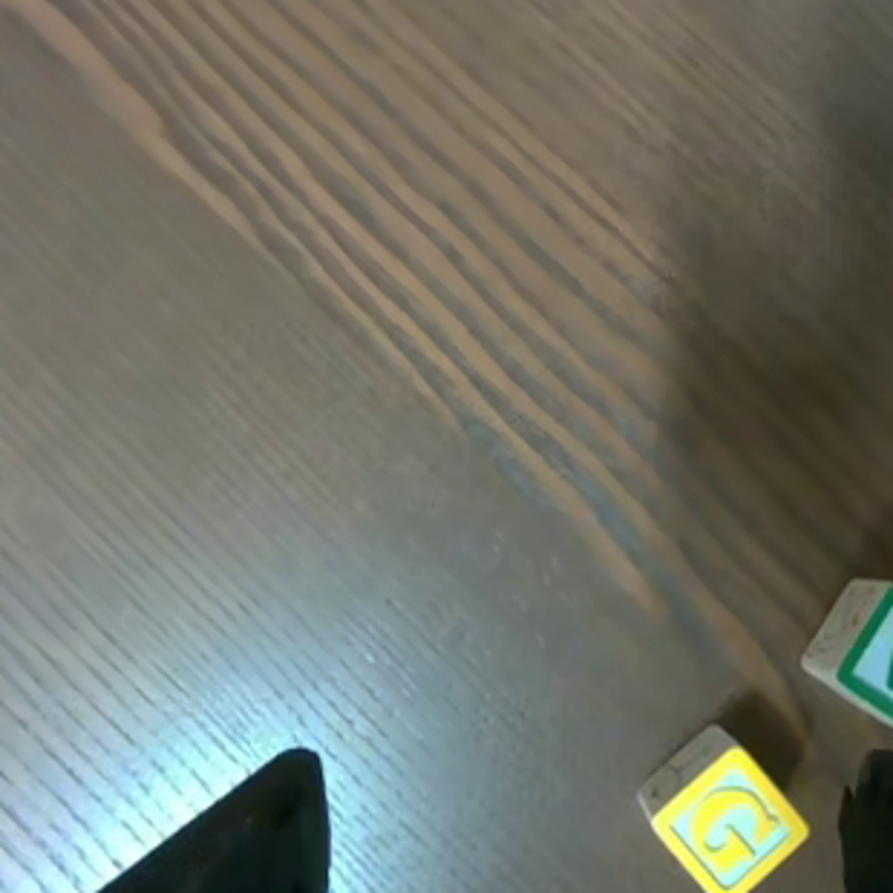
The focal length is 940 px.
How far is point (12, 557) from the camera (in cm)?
25.7
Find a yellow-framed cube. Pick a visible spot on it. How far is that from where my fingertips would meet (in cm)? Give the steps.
Where the fingertips would meet: pixel (570, 807), depth ≈ 9.5 cm
Yellow-framed cube: pixel (724, 816), depth ≈ 23.4 cm
Forward = object depth - fingertip depth = 23.4 - 9.5 = 13.9 cm
Right of the fingertips ≈ 3.7 cm
Down from the fingertips ≈ 5.2 cm
Distance = √(forward² + right² + down²) = √(13.9² + 3.7² + 5.2²) = 15.3 cm
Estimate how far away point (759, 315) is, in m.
0.276
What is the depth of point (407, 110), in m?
0.275
